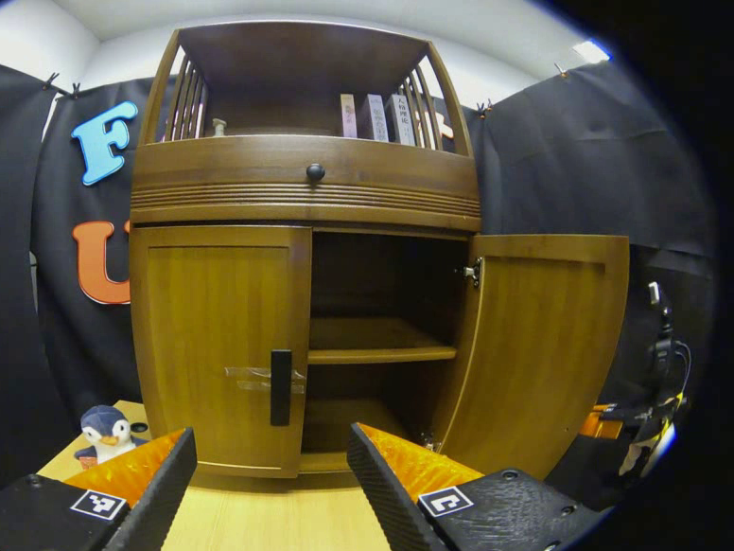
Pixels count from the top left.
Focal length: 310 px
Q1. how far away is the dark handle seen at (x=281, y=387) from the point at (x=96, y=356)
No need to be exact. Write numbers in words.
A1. Seven hundred sixty-three millimetres

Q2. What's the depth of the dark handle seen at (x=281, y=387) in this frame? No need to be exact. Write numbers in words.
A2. Three hundred ninety-four millimetres

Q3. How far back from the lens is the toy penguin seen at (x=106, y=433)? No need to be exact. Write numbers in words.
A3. Three hundred four millimetres

